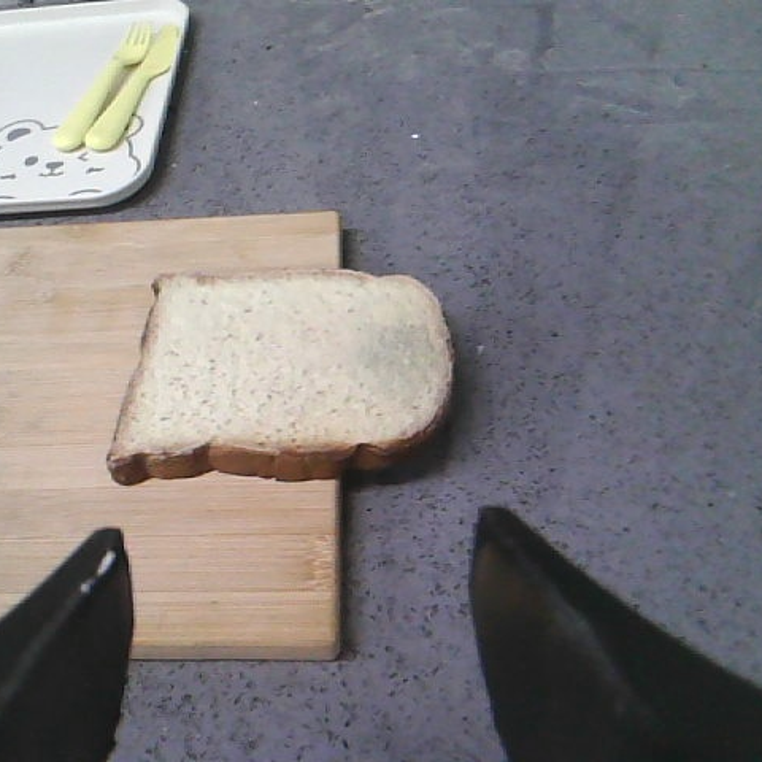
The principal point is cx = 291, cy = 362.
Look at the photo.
(1) so where's the bread relative to the camera? x, y, z please, in centimeters, axes x forward, y left, z up.
Solution: (32.6, 0.3, -0.5)
